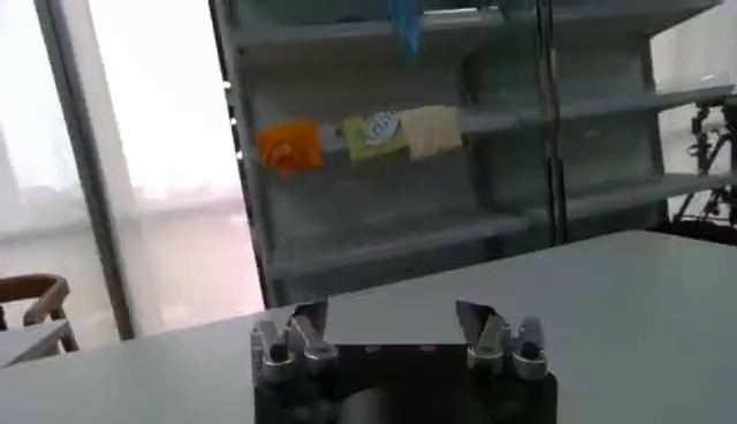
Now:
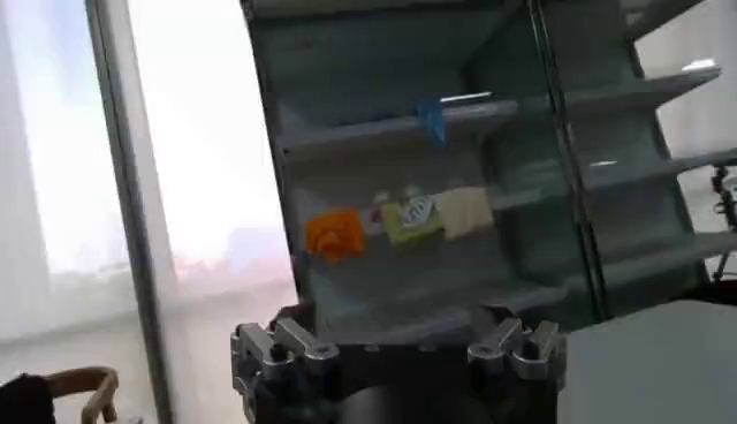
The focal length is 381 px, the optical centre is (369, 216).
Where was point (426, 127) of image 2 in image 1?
[399, 34]
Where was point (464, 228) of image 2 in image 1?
[430, 150]
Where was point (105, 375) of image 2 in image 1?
[52, 282]
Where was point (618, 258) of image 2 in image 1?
[585, 193]
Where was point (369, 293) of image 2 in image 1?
[331, 214]
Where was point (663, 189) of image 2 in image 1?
[642, 126]
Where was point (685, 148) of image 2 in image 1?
[673, 83]
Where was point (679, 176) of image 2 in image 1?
[661, 114]
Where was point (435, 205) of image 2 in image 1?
[401, 123]
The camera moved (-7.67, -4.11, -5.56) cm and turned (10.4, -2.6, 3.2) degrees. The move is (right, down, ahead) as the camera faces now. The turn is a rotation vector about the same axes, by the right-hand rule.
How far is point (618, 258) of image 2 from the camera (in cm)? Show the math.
Match in image 1: (585, 193)
Lens distortion: small
Corrected for the turn = (585, 193) rotated by (-10.4, 2.6, -3.2) degrees = (609, 250)
Disparity in x = 609 − 618 = -9 px, too small to triangulate
Estimated depth ≈ 161.8 cm
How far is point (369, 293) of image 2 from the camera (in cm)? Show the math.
Match in image 1: (331, 214)
Lens distortion: small
Corrected for the turn = (331, 214) rotated by (-10.4, 2.6, -3.2) degrees = (350, 285)
Disparity in x = 350 − 369 = -19 px
Pixels from centre = 350 − 369 = -19 px
Depth = (focal length × move right − pixels from centre × move ahead) ÷ disparity = (381 × (-7.67) − (-19) × (-5.56)) ÷ (-19) = (-2922.27 − 105.64) ÷ (-19) = -3027.91 ÷ (-19) = 159.4 cm
